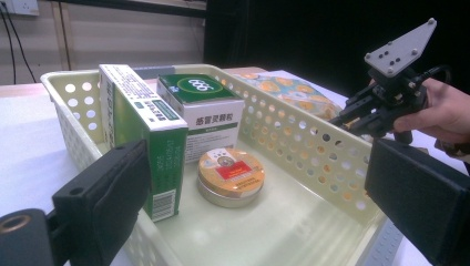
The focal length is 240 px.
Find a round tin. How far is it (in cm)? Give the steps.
Position in the image: (231, 180)
Opposite edges: (198, 177), (263, 177)
Size in the image = 263 - 198 = 65 px
Actual size ~ 6.5 cm
Distance from the camera = focal length * actual size / size in the image = 240 * 6.5 / 65 = 24.0 cm
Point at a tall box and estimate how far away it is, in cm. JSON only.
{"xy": [139, 118], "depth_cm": 17.3}
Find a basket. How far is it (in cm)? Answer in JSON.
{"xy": [312, 222], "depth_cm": 24.1}
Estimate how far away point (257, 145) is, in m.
0.33
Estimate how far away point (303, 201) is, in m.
0.26
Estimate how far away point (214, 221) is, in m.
0.22
